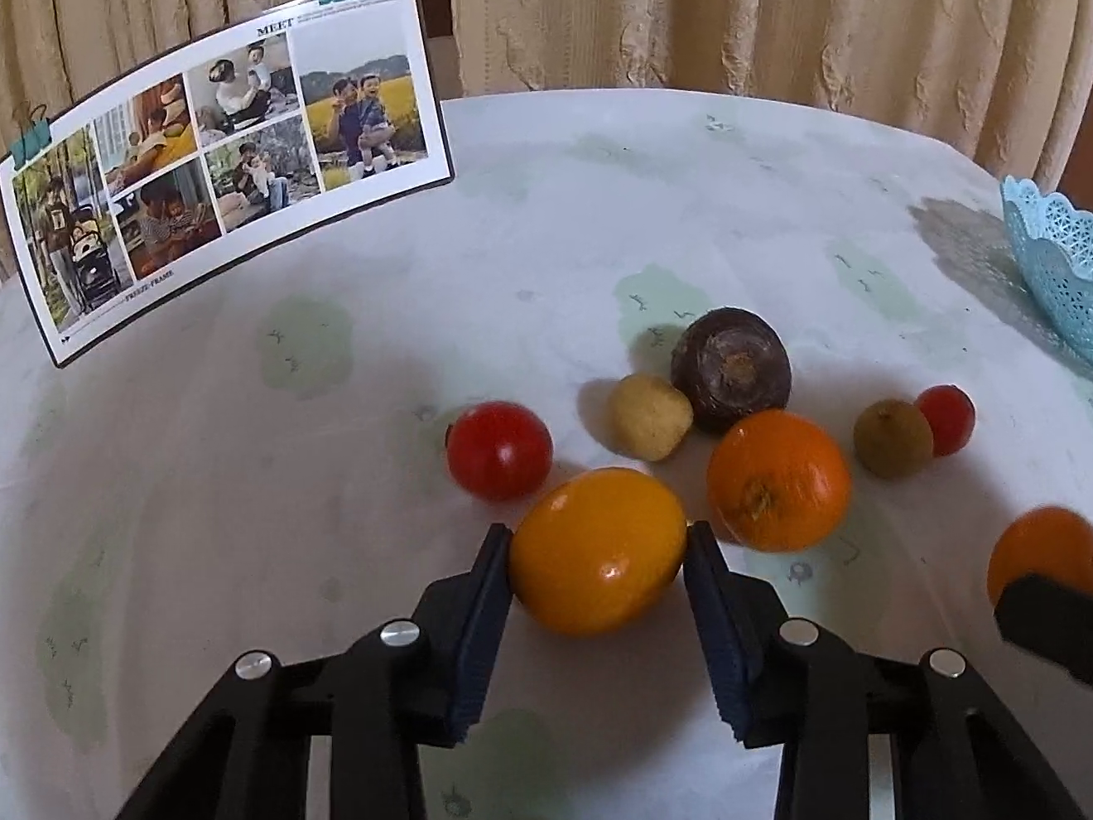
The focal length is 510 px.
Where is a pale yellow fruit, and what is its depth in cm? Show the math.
Position in the image: (651, 417)
Edges: (605, 399), (686, 437)
Apparent size = √((686 − 605)² + (437 − 399)²) = 89 px
Real size ≈ 2.7 cm
Distance = focal length × real size ÷ apparent size = 510 × 2.7 ÷ 89 = 15.5 cm
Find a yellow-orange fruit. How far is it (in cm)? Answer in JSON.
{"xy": [597, 552], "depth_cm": 10.3}
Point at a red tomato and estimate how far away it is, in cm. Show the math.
Position in the image: (499, 450)
Edges: (445, 452), (552, 452)
Apparent size = 552 − 445 = 107 px
Real size ≈ 3.0 cm
Distance = focal length × real size ÷ apparent size = 510 × 3.0 ÷ 107 = 14.3 cm
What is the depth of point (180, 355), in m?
0.186
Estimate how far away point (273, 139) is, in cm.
21.9
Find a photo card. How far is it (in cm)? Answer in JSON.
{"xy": [224, 166], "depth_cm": 20.8}
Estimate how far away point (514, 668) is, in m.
0.115
